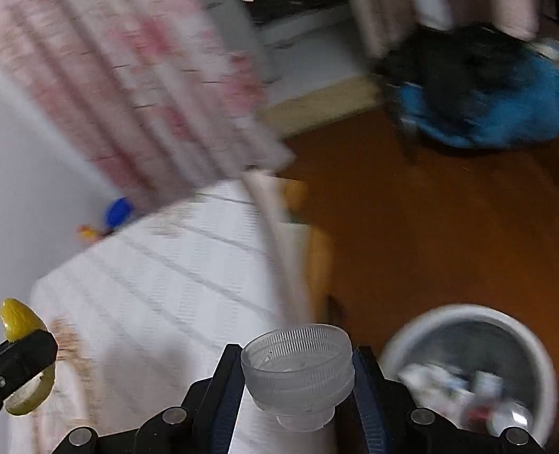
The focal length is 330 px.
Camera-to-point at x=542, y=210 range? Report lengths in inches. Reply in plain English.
Seen from the camera, the point at x=542, y=210 lies at a depth of 25.8 inches.
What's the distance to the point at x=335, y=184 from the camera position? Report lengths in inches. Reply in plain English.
The scene depth at the point at x=335, y=184 is 38.6 inches.
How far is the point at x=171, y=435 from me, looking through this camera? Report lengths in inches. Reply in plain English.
Looking through the camera, the point at x=171, y=435 is about 2.5 inches away.
